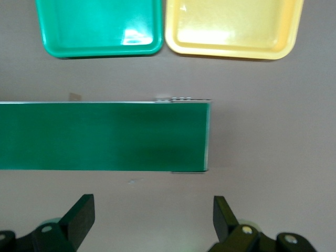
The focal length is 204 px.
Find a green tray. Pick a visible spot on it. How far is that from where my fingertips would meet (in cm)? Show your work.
Where the fingertips would meet: at (155, 201), depth ≈ 16.4 cm
Green tray: at (100, 27), depth ≈ 43.4 cm
Ahead = object depth - fingertip depth = 43.4 - 16.4 = 27.0 cm
Right of the fingertips ≈ -13.7 cm
Down from the fingertips ≈ -27.5 cm
Total distance = √(ahead² + right² + down²) = √(27.0² + (-13.7)² + (-27.5)²) = 40.9 cm
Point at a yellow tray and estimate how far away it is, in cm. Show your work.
Position in the image: (236, 27)
Opposite edges: (165, 30), (297, 30)
Size in the image = 297 - 165 = 132 px
Physical size ≈ 26.8 cm
Distance from the camera = focal length · physical size / size in the image = 204 · 26.8 / 132 = 41.4 cm
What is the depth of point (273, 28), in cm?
42.9
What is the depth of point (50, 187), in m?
0.538
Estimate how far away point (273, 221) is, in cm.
55.6
